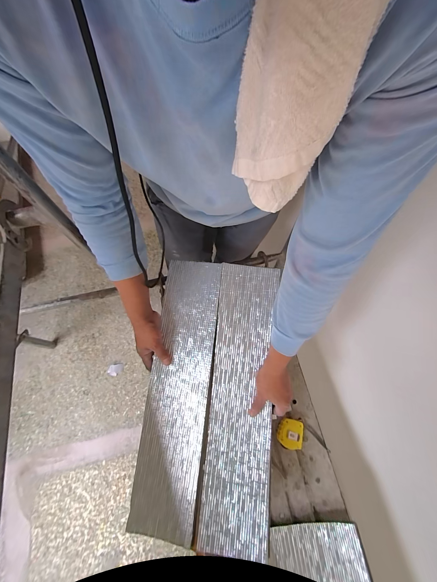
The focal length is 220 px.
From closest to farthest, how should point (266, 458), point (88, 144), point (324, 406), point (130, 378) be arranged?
1. point (88, 144)
2. point (266, 458)
3. point (324, 406)
4. point (130, 378)

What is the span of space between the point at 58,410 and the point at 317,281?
1334 millimetres

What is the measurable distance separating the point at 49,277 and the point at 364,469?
176.0 cm

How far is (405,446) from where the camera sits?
56.6cm

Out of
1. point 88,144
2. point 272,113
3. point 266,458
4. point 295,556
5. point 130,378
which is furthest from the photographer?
point 130,378

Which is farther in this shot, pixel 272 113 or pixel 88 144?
pixel 88 144

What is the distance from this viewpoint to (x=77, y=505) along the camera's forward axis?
953mm

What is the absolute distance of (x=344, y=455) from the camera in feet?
2.766

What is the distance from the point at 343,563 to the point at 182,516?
416mm

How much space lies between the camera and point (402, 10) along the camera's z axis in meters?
0.122

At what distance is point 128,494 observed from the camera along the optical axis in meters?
0.970

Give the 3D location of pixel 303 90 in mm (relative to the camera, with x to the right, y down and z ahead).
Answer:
(53, -124, 135)

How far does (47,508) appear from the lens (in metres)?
0.947

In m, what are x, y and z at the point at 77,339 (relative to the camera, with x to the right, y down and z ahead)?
(-0.752, 0.260, 1.167)

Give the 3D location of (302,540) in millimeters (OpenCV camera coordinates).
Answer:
(207, 618, 544)

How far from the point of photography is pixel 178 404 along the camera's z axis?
0.502 meters

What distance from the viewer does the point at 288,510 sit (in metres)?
0.585

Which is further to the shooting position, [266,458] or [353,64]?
[266,458]

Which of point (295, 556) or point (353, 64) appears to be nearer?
point (353, 64)

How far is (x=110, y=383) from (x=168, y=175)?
111.6cm

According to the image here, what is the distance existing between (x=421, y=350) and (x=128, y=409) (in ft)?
3.841

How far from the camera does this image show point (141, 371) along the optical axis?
3.796 feet

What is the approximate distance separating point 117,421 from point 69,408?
249mm
